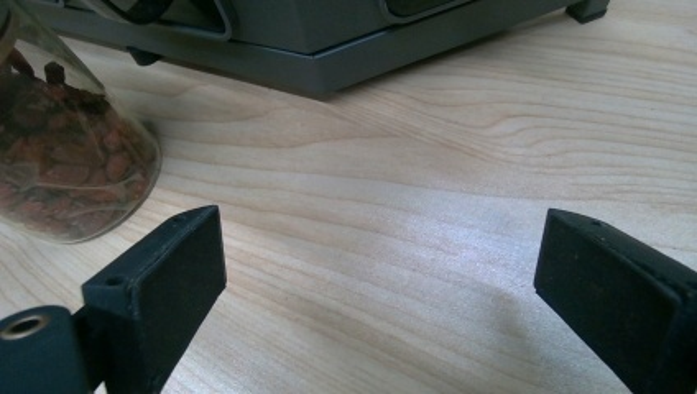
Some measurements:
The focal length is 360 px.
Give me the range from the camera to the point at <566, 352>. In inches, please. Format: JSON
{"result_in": 4.8}
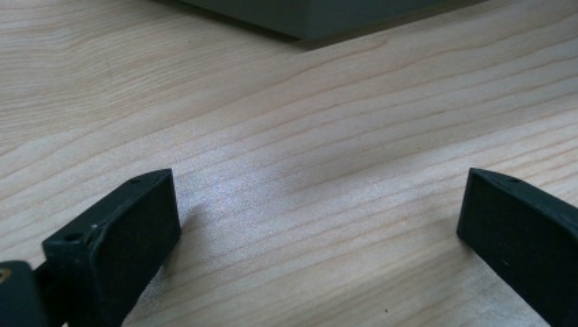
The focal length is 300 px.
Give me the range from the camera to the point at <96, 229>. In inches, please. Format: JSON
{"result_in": 2.5}
